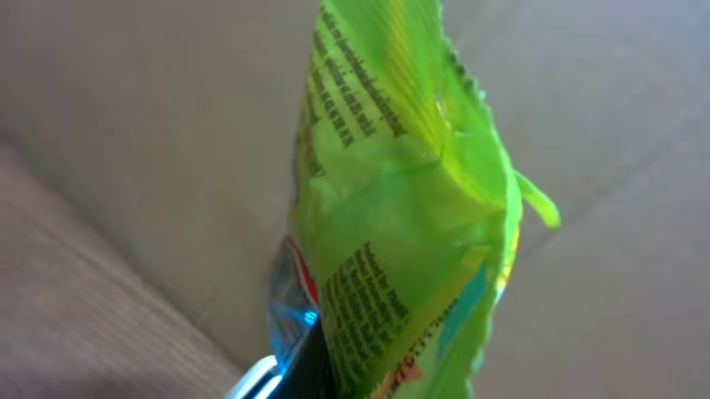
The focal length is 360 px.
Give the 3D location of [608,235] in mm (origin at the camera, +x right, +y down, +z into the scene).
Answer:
(177, 26, 245)

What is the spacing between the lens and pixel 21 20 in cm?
31.4

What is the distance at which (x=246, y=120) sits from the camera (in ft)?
0.939

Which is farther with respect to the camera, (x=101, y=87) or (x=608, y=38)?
(x=101, y=87)

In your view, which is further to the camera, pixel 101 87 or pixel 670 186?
pixel 101 87

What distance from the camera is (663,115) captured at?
8.83 inches

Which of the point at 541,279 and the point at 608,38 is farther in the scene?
the point at 541,279

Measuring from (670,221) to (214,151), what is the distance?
334 millimetres

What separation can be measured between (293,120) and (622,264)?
10.15 inches

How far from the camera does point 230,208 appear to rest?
0.994 feet

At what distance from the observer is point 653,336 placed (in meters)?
0.251

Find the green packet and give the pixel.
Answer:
(398, 222)

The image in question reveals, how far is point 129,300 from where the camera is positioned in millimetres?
290

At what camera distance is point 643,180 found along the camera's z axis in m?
0.234

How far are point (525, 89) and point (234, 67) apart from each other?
214mm

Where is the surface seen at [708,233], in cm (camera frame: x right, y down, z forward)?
(23.2, 2.3, 23.2)

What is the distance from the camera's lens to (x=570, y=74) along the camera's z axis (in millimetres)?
232

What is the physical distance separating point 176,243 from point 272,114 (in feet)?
0.481
